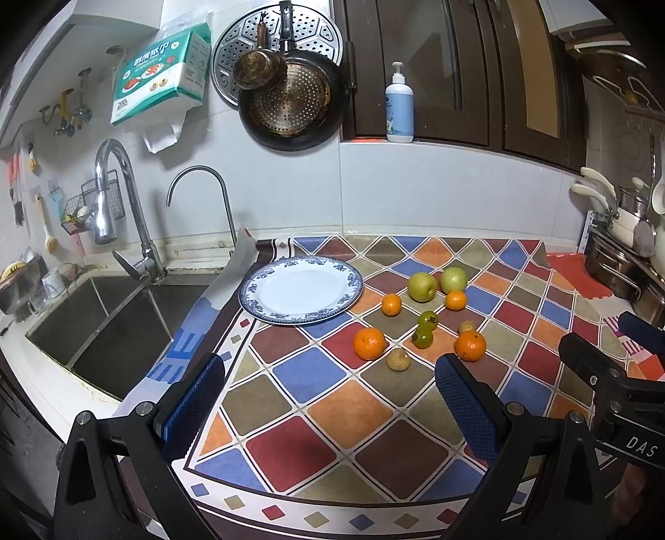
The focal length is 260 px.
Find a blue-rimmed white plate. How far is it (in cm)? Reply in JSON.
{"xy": [257, 305], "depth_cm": 41.1}
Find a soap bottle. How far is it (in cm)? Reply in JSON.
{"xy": [399, 108], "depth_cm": 42.0}
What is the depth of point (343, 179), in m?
0.51
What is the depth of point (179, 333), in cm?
38.4
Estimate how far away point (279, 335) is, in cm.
36.0
